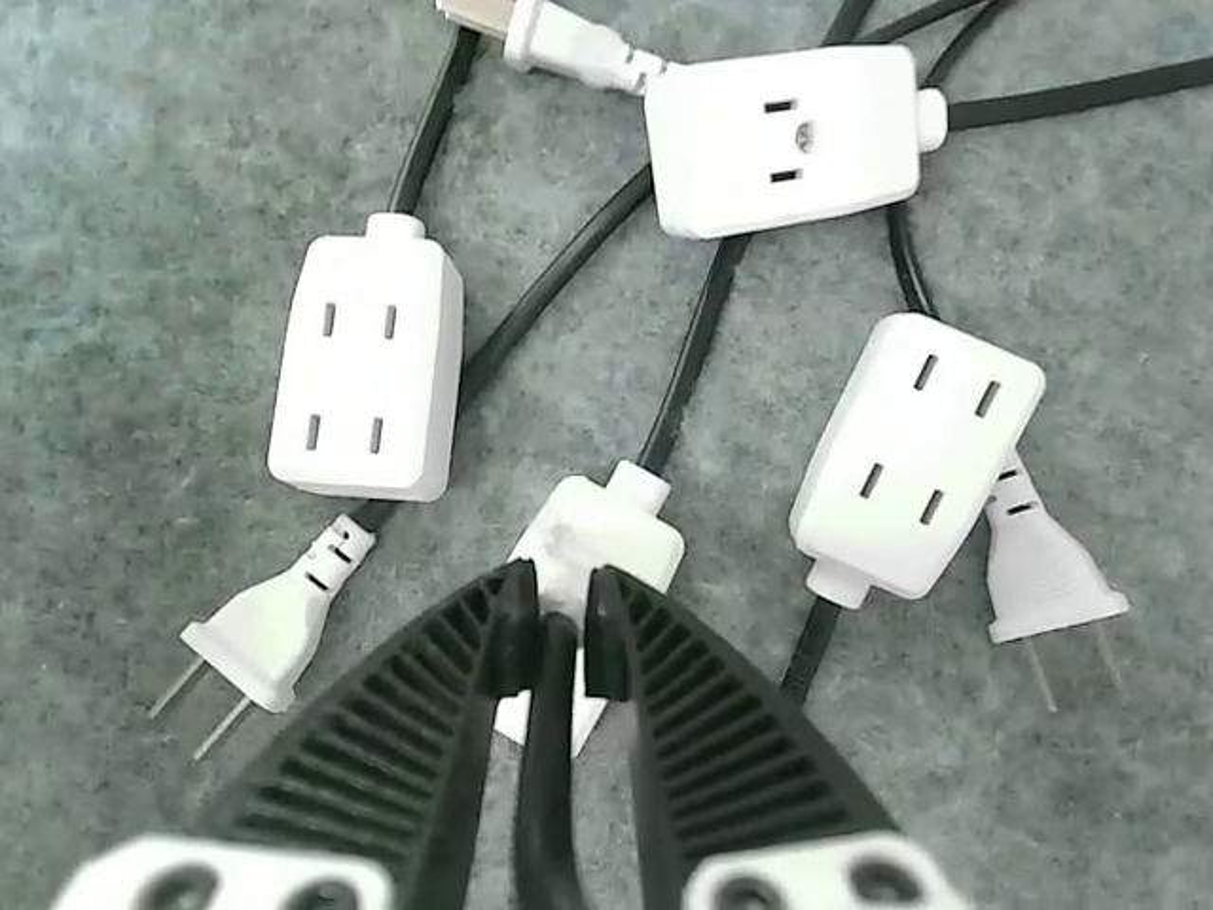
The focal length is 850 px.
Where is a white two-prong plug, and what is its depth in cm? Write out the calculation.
Position in the image: (258, 639)
Opposite edges: (239, 593), (298, 677)
Size in pixels = sqrt((298 - 239)^2 + (677 - 593)^2) = 103 px
True size: about 2.0 cm
Distance = focal length * true size / size in pixels = 850 * 2.0 / 103 = 16.5 cm
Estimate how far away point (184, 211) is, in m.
0.179
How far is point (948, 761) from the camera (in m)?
0.174
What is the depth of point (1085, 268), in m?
0.178
